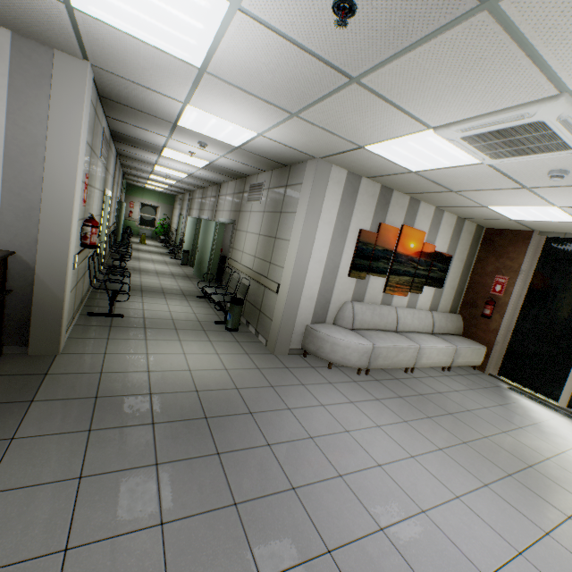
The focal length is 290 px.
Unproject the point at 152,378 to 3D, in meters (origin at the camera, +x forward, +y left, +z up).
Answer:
(3.44, 1.61, -1.11)

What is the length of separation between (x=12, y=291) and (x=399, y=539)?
14.4 feet

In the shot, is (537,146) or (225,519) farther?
(537,146)

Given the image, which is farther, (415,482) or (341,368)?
(341,368)

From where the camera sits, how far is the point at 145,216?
64.0ft

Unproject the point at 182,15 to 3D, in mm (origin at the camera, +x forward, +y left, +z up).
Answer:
(1979, 714, 1871)

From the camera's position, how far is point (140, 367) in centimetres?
361

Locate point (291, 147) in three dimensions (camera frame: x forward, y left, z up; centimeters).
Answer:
(427, -9, 206)

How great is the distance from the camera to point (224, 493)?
2.16m

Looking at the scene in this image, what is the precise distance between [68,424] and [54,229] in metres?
2.09

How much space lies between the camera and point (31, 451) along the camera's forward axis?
215cm

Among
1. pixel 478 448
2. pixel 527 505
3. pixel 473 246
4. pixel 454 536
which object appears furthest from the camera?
pixel 473 246

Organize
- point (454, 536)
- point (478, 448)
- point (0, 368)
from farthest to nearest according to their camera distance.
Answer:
point (478, 448), point (0, 368), point (454, 536)

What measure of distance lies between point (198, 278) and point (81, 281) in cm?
539

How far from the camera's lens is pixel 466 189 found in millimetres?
4359

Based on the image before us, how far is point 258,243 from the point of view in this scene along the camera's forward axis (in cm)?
614

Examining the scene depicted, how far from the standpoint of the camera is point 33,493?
186 cm

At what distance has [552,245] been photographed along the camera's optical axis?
5.93 metres

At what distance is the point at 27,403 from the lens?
2.61 meters

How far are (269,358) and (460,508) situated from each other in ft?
9.71

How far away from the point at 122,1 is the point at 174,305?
527cm

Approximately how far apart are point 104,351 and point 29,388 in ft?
3.29

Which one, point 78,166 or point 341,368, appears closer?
point 78,166
